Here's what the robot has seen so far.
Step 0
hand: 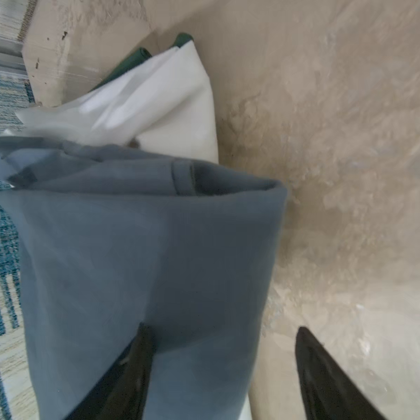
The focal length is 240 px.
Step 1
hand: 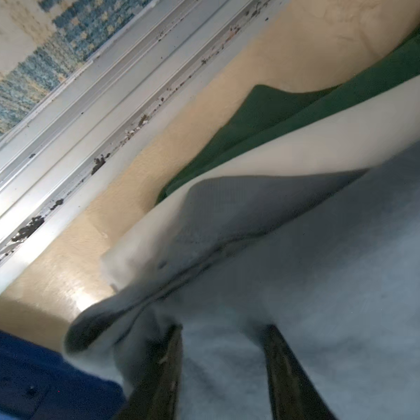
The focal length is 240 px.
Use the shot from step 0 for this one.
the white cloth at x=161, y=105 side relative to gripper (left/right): left
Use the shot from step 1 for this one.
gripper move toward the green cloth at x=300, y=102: 0.049 m right, 0.075 m up, 0.092 m forward
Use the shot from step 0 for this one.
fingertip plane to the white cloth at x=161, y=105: 0.057 m
